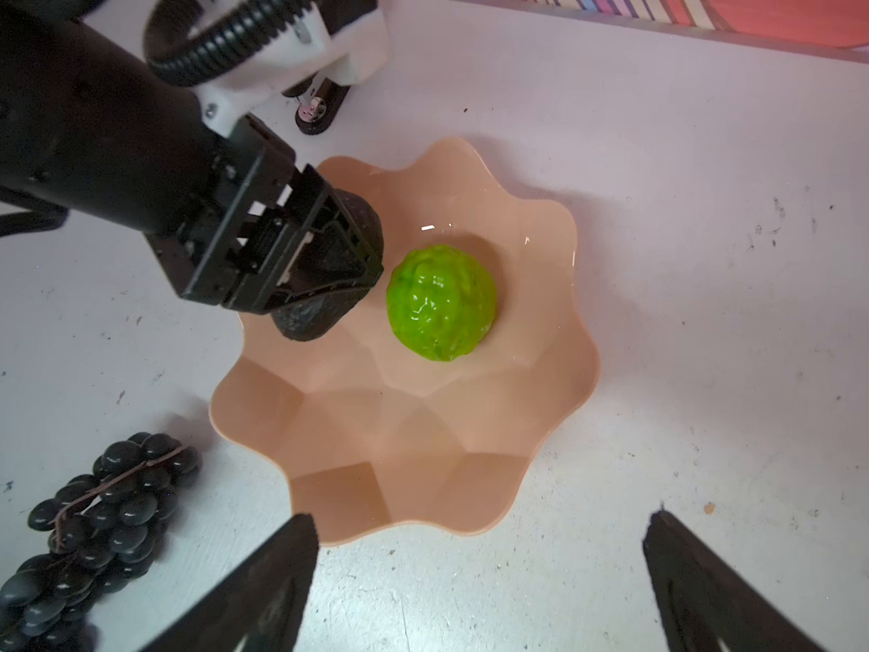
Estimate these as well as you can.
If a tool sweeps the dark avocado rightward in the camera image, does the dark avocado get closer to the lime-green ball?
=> yes
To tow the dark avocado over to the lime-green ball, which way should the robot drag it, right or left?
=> right
